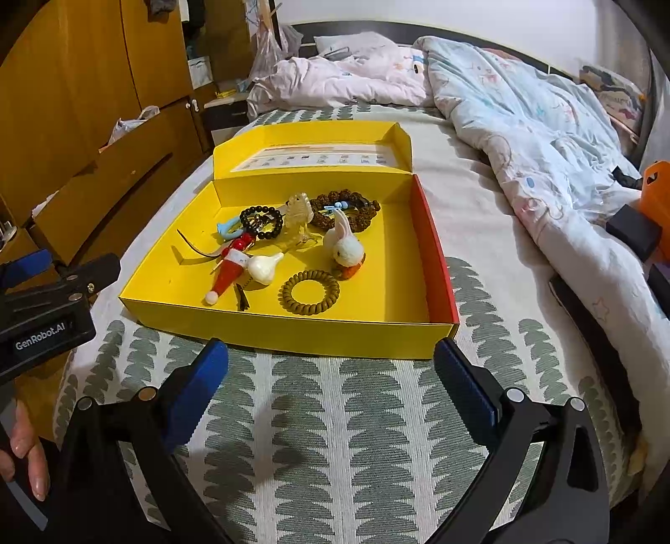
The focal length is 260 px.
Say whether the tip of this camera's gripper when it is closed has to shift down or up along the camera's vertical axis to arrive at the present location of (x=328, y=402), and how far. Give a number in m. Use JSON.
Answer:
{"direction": "down", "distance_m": 0.074}

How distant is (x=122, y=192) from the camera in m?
0.742

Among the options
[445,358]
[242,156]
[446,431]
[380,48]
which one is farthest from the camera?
[380,48]

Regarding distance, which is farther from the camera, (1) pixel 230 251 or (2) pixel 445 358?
(1) pixel 230 251

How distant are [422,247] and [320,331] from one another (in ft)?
0.542

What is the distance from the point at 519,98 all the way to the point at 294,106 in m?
0.953

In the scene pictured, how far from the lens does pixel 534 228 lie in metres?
0.288

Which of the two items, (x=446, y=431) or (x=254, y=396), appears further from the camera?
(x=254, y=396)

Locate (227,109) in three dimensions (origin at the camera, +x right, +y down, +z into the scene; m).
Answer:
(-0.630, -0.974, 1.279)

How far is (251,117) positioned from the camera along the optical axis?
928mm

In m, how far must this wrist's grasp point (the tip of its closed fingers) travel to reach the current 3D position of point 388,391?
0.099

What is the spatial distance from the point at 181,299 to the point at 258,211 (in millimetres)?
164

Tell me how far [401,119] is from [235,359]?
29.26 inches

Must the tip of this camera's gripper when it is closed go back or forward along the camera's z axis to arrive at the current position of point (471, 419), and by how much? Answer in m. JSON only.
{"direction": "back", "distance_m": 0.060}

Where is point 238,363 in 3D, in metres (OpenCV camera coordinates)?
(-0.090, 0.092, 0.228)

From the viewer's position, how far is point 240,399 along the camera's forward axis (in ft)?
0.666

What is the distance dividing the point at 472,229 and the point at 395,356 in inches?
9.16

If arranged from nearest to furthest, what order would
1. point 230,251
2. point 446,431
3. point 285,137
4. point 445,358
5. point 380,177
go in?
point 445,358, point 446,431, point 230,251, point 380,177, point 285,137

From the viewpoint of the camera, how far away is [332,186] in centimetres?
37.1

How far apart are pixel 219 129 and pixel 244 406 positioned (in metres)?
1.697

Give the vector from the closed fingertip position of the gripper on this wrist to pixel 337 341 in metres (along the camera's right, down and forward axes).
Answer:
(0.004, 0.020, 0.066)

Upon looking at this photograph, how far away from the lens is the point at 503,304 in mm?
238

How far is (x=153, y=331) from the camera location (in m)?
0.249

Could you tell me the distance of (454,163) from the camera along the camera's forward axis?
0.446 meters

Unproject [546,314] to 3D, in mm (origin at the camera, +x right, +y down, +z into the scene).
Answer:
(268, 57, 235)

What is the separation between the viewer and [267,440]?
0.177 meters

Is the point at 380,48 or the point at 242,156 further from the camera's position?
the point at 380,48
